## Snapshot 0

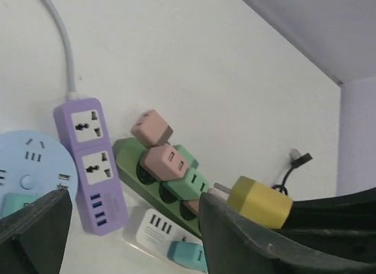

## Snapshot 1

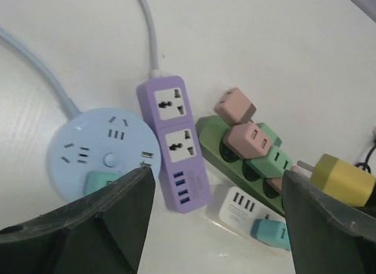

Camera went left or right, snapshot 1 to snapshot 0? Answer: right
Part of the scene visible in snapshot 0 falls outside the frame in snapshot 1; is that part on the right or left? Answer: right
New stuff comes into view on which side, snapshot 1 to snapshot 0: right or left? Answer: right
